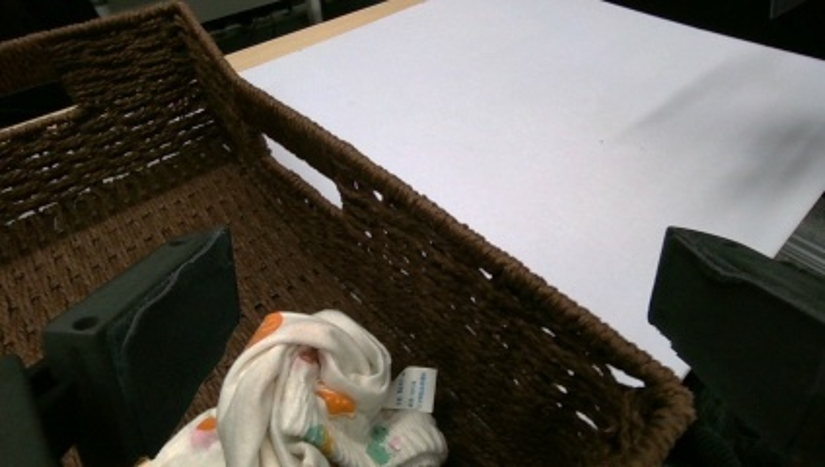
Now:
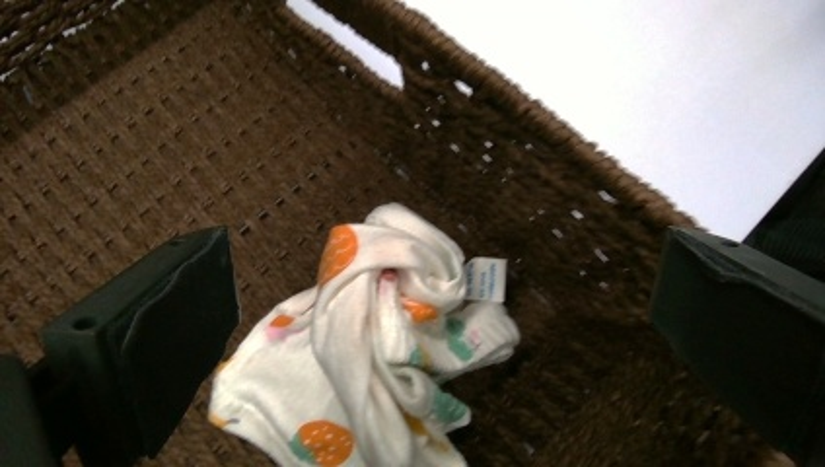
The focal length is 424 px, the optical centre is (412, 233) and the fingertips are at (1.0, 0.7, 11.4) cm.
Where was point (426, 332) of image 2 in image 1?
[344, 429]
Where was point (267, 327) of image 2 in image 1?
[193, 431]
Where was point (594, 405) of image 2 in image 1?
out of view
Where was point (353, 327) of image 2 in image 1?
[254, 389]
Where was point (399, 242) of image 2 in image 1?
[320, 325]
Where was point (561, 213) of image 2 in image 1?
[462, 300]
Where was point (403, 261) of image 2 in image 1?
[319, 341]
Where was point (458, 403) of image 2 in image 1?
out of view
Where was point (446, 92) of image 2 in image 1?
[367, 200]
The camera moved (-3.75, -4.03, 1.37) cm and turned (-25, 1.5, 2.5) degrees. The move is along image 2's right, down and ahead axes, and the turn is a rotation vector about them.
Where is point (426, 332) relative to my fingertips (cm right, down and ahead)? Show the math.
In image 1: (344, 429)
Lens distortion: small
With the camera's turn undone = (344, 429) rotated by (25, -1.5, -2.5) degrees = (343, 235)
Disparity in y = 235 - 332 = -97 px
Pixels from centre = 235 - 233 = 2 px
Depth = (focal length × move down - pixels from centre × move ahead) / disparity = (424 × (-4.03) - 2 × 1.37) / (-97) = (-1708.72 - 2.74) / (-97) = -1711.46 / (-97) = 17.6 cm
Right of the camera = (x - centre x) × depth / focal length = (426 - 412) × 17.6 / 424 = 0.6 cm
Down from the camera = (y - centre y) × depth / focal length = (332 - 233) × 17.6 / 424 = 4.1 cm
From the fingertips = (right, down, depth) - fingertips = (0.6, 4.1, 17.6) - (1.0, 0.7, 11.4) = (-0.4, 3.4, 6.2) cm
Between the fingers? no
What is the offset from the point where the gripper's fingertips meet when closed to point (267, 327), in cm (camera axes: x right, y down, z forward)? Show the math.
In image 1: (193, 431)
Lens distortion: small
With the camera's turn undone = (193, 431) rotated by (25, -1.5, -2.5) degrees = (205, 243)
Disparity in y = 243 - 327 = -84 px
Pixels from centre = 243 - 233 = 10 px
Depth = (focal length × move down - pixels from centre × move ahead) / disparity = (424 × (-4.03) - 10 × 1.37) / (-84) = (-1708.72 - 13.7) / (-84) = -1722.42 / (-84) = 20.5 cm
Right of the camera = (x - centre x) × depth / focal length = (267 - 412) × 20.5 / 424 = -7.0 cm
Down from the camera = (y - centre y) × depth / focal length = (327 - 233) × 20.5 / 424 = 4.5 cm
From the fingertips = (right, down, depth) - fingertips = (-7.0, 4.5, 20.5) - (1.0, 0.7, 11.4) = (-8.0, 3.8, 9.1) cm
Between the fingers? no
